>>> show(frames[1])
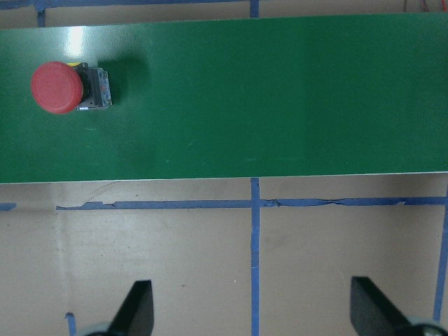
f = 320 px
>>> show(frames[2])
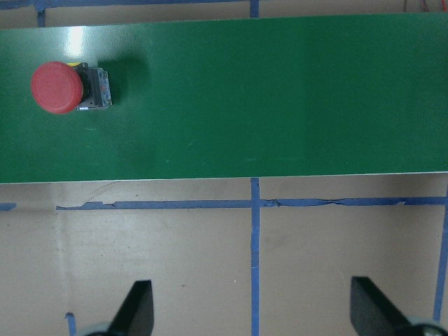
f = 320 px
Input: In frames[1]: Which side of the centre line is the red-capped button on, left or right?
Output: left
